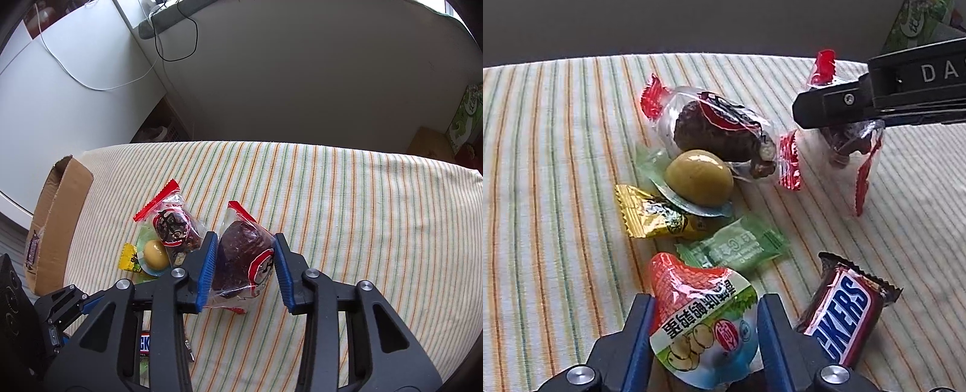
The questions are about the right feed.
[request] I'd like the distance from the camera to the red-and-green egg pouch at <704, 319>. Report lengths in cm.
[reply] 10.3 cm
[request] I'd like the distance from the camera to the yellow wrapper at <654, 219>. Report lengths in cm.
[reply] 14.0 cm
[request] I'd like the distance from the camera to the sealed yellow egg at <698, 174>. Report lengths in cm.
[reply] 15.5 cm
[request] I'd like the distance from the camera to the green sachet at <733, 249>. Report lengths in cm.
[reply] 15.0 cm
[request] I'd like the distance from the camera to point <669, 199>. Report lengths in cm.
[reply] 14.8 cm
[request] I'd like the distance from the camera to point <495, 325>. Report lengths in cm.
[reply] 10.9 cm
